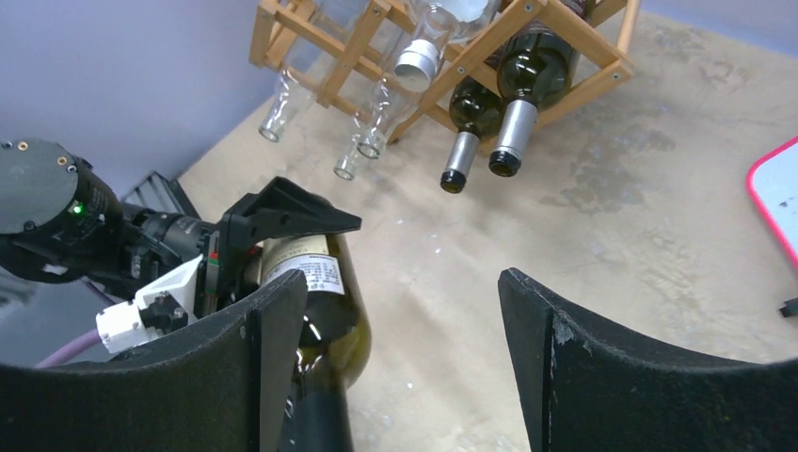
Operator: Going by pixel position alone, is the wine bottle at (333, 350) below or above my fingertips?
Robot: Below
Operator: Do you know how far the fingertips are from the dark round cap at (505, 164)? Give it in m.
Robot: About 0.241 meters
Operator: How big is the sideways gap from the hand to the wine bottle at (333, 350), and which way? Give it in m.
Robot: Left 0.041 meters
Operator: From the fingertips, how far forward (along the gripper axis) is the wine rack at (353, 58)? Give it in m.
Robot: About 0.375 meters
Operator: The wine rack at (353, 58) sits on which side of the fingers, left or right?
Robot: Left
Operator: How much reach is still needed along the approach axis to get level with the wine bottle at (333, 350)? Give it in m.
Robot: About 0.012 meters
